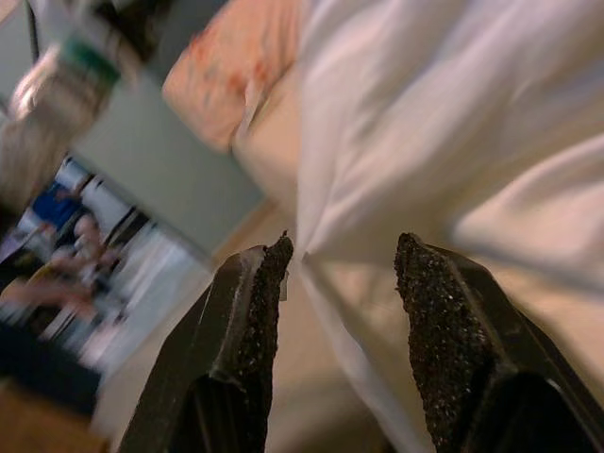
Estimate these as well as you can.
Question: Estimate how far from the lens the point at (485, 403) is.
Answer: Roughly 59 mm.

Question: What's the camera's distance to the point at (232, 299)?
Answer: Depth: 68 mm.

Question: Does the point at (559, 370) lie beyond 40 mm of the camera?
Answer: Yes.

Question: distance camera the point at (456, 269)
Answer: Looks like 78 mm.

Question: For this image, is the camera closer to the point at (265, 83) or not, when compared with the point at (484, 281)?
Answer: No.

Question: How far off is the point at (198, 349) from whoever took this picture?
Answer: Depth: 68 mm.

